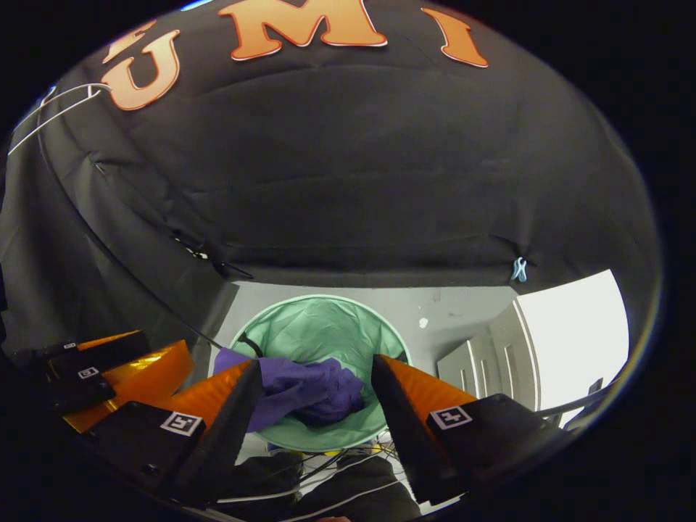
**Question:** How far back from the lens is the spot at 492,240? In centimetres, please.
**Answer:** 90 cm

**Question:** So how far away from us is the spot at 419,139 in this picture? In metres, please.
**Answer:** 0.55 m

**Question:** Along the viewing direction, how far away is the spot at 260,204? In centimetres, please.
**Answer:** 71 cm

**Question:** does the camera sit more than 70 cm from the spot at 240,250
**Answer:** yes

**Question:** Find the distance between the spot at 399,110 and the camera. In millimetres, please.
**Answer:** 481 mm

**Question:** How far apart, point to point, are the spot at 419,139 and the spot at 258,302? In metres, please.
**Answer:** 1.02 m

